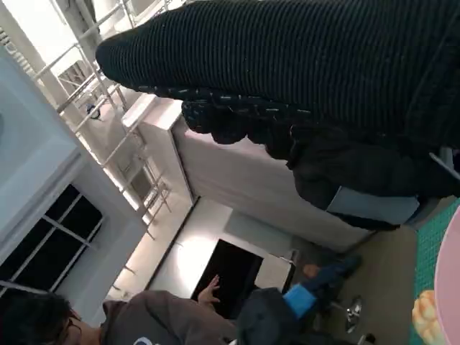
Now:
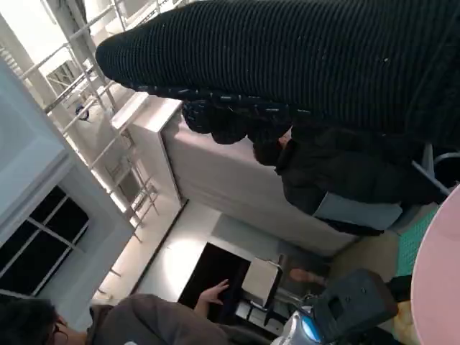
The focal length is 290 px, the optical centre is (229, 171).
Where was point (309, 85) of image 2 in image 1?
on the gripper
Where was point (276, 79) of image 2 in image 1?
on the gripper
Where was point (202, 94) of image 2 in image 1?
on the gripper
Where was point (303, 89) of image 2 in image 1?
on the gripper
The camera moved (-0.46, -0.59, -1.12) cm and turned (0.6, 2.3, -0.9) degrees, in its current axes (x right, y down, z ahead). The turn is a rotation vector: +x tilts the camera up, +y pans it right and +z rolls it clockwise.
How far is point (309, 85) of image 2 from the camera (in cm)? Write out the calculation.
Match in image 1: it moves with the camera, so can't triangulate
Depth ≈ 6.4 cm
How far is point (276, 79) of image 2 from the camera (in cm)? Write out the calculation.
Match in image 1: it moves with the camera, so can't triangulate
Depth ≈ 6.6 cm
